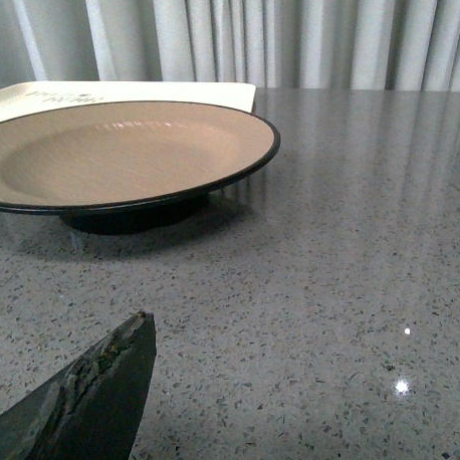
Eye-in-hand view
(1) How far to go forward till I'm level with the brown plate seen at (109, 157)?
Solution: 24.4 centimeters
(2) Measure the sideways offset of the brown plate from the jaws.
Solution: 14.8 centimeters to the left
